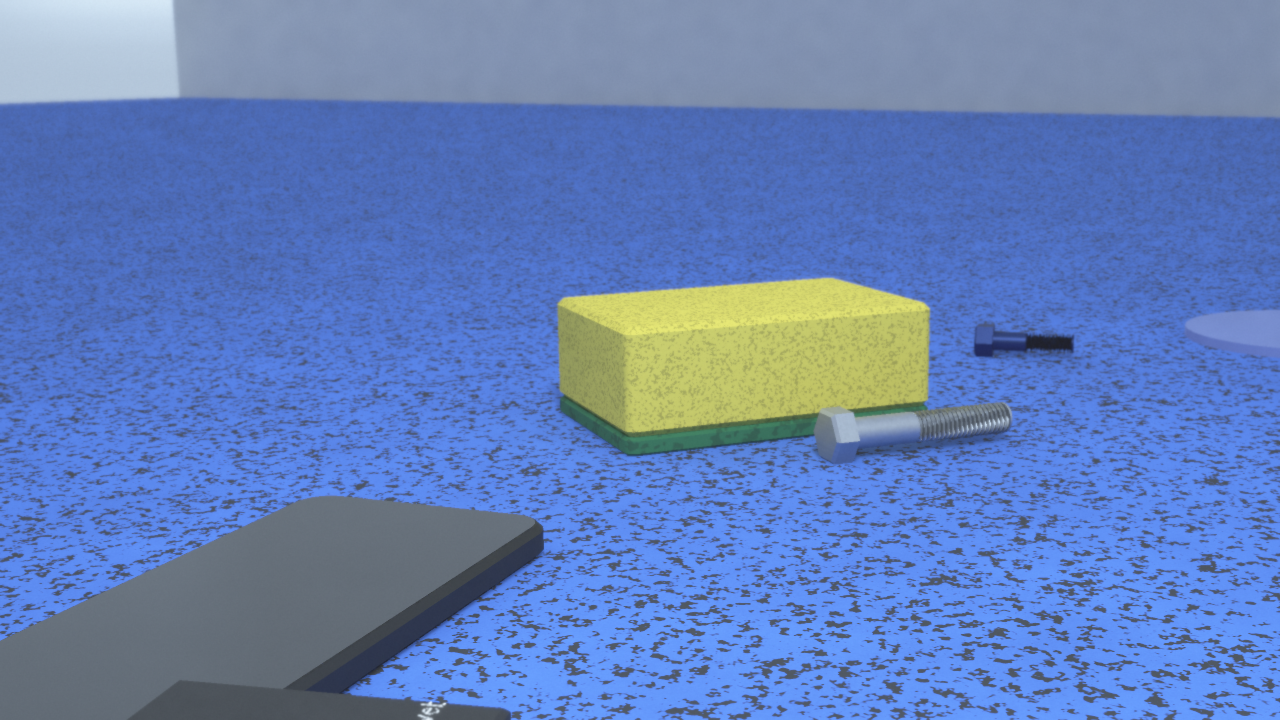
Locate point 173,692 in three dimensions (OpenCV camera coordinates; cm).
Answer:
(-6.5, 4.6, 21.8)

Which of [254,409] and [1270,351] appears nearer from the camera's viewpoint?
[254,409]

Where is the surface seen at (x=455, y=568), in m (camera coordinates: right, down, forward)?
(-0.042, 0.048, 0.357)

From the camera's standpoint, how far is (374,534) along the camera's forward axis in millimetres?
383

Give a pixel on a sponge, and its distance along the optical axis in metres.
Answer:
(737, 361), 0.490 metres

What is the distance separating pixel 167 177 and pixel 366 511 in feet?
4.460

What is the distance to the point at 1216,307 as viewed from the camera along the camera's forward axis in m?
0.738

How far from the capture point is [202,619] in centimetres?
32.7

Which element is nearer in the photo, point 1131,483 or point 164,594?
point 164,594

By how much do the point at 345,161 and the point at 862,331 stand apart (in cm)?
145.3

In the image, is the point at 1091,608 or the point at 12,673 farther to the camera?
the point at 1091,608

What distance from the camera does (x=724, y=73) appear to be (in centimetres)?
342.9

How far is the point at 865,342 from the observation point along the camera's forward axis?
50.6 centimetres

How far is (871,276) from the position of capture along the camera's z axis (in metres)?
0.858

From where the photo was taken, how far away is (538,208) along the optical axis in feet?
4.153

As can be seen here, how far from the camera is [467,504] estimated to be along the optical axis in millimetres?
436

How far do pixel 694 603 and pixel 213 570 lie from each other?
11.1 centimetres

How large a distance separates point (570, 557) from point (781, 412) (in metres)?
0.131
